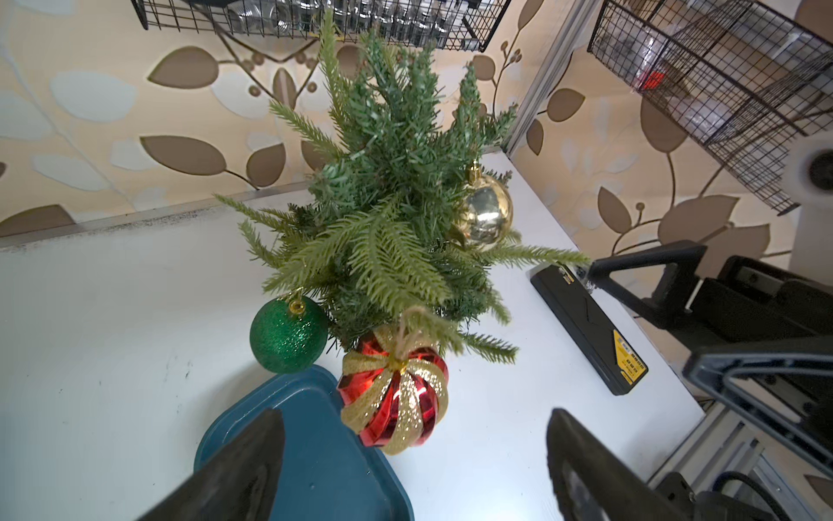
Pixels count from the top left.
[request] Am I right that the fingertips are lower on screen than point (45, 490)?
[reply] No.
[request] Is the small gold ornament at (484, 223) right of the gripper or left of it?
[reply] Right, judging by the image.
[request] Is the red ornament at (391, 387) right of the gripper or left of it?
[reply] Left, judging by the image.
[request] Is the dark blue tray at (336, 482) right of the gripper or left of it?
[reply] Left, judging by the image.
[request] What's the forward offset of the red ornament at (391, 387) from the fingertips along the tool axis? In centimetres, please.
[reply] Approximately 5.5 centimetres.
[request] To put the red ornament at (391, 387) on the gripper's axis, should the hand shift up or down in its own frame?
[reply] Move the gripper down.
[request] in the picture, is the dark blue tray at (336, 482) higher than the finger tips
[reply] No.
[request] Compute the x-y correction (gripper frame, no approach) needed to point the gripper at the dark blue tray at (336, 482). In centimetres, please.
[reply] It's 10.2 centimetres left and 32.1 centimetres down.
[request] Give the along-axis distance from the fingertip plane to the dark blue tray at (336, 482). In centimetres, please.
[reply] About 15.2 centimetres.
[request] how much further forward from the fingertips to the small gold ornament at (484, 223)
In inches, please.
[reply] Something like 5.9 inches.
